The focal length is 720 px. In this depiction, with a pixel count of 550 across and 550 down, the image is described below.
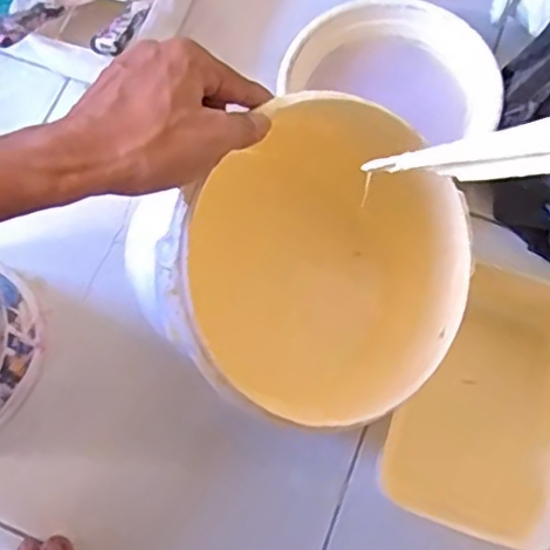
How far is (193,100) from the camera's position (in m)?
0.365

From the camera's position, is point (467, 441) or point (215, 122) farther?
point (467, 441)

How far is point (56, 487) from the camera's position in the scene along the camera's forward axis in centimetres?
64.3

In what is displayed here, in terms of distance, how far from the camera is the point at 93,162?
0.345 m

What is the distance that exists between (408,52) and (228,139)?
386 millimetres

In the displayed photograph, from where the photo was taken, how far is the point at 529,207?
0.631m

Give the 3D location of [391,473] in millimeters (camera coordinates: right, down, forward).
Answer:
(97, 163, 621)

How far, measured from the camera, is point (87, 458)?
2.135ft

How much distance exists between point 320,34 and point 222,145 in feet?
1.214

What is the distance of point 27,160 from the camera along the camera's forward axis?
0.333 m

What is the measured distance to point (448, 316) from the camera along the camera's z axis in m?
0.510

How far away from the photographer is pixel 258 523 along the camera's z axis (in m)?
0.623

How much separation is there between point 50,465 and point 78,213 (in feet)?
0.741

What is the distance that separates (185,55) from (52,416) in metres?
0.405

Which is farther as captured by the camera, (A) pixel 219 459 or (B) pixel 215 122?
(A) pixel 219 459

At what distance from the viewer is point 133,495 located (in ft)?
2.081

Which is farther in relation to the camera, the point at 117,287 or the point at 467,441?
the point at 117,287

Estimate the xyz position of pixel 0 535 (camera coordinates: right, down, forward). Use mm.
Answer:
(-228, 214, 631)

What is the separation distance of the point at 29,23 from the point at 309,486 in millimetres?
482

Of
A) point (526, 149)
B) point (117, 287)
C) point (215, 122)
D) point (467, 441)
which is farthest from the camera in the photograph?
point (117, 287)

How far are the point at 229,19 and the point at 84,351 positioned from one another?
384 mm

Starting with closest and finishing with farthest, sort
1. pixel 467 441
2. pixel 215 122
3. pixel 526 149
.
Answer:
pixel 526 149 → pixel 215 122 → pixel 467 441

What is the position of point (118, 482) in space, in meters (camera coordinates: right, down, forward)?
(-0.133, 0.175, 0.640)
